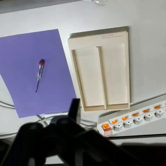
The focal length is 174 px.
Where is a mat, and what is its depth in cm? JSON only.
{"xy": [14, 61], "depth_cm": 61.5}
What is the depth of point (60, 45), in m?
0.577
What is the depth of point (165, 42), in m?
0.548
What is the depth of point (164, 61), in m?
0.583
